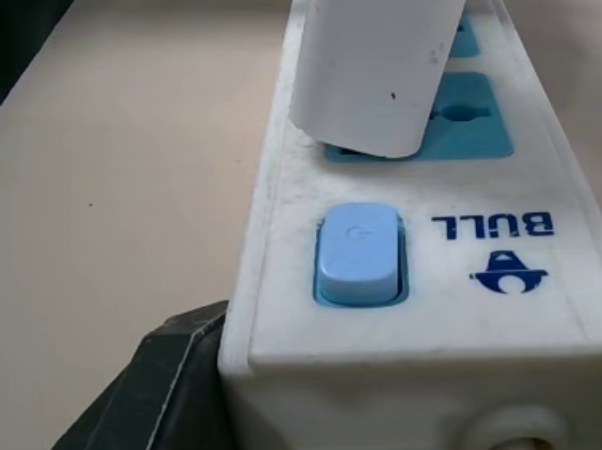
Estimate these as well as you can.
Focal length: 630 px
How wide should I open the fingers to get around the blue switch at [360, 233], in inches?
0.4in
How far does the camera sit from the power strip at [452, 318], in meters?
0.081m
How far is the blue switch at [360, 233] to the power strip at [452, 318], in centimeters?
1.8cm
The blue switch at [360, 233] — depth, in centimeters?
8.8cm
